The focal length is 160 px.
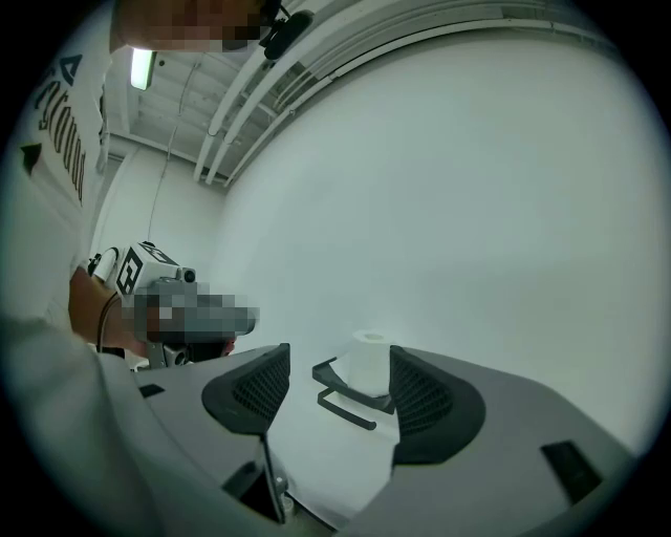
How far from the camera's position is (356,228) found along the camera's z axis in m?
0.420

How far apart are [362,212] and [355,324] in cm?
29.5

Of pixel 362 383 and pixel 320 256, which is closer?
pixel 362 383

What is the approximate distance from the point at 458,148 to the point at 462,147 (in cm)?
1.1

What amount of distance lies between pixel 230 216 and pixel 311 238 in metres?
1.377

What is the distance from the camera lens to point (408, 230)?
1.092 ft

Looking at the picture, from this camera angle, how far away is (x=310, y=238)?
1.733ft

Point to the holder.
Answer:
[351, 394]

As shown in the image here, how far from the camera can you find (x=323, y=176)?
553 millimetres

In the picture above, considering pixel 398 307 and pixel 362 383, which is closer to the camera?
pixel 362 383

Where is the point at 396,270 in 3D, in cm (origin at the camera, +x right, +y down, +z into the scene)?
(13.2, 0.6, 33.5)

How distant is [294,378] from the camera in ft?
1.525

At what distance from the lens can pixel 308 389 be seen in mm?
421

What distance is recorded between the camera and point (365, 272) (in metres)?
0.382

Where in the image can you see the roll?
(368,363)

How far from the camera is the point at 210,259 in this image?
1.690m

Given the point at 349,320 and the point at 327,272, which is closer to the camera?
the point at 349,320

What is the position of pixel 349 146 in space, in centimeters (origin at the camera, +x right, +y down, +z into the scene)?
(4.7, -44.7, 50.0)

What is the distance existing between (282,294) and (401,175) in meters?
0.546
